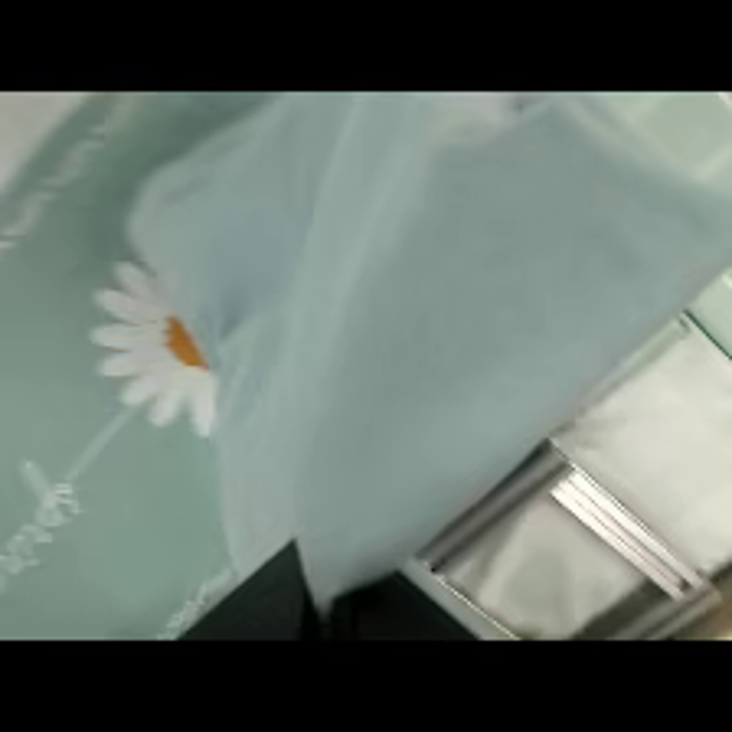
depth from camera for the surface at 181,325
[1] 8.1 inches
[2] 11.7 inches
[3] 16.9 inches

[3] 16.9 inches

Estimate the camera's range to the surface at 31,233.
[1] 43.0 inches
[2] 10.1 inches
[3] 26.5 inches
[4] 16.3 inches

[4] 16.3 inches

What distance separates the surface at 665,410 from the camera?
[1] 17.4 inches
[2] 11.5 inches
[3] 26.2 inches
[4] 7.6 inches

[1] 17.4 inches

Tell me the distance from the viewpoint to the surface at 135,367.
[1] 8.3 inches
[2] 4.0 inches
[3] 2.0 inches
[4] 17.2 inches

[4] 17.2 inches

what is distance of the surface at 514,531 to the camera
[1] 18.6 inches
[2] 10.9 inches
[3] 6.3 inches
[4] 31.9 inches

[1] 18.6 inches

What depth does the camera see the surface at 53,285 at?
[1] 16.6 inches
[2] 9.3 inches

[1] 16.6 inches

